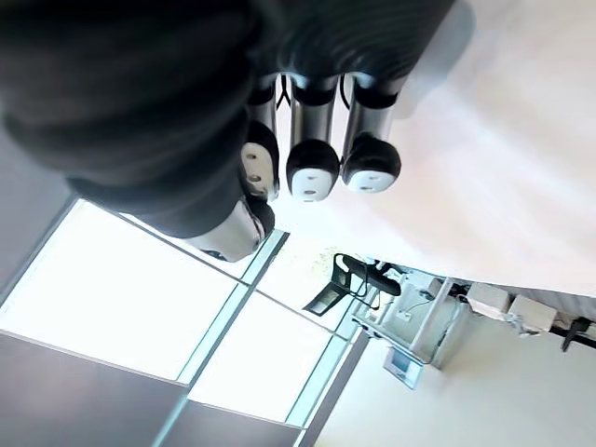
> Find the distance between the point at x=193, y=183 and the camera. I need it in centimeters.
It's roughly 6.2 centimeters from the lens.
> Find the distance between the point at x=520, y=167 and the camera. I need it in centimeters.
It's roughly 11.2 centimeters from the lens.
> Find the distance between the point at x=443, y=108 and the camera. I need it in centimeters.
It's roughly 11.5 centimeters from the lens.
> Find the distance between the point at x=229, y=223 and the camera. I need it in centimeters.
It's roughly 8.3 centimeters from the lens.
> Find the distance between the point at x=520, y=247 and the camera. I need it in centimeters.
It's roughly 14.0 centimeters from the lens.
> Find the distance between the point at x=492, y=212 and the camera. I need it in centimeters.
It's roughly 13.7 centimeters from the lens.
